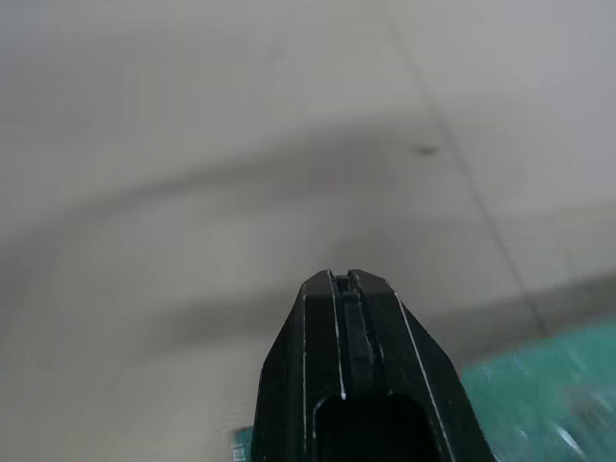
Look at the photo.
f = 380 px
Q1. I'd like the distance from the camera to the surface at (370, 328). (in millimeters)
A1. 68 millimeters

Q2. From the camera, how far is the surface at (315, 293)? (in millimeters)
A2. 76 millimeters

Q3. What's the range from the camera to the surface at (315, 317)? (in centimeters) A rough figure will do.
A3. 7 centimeters

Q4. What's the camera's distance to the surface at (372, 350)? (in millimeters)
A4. 64 millimeters

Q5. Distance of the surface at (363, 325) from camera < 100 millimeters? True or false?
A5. True

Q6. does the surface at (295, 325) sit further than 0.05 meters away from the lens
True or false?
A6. True

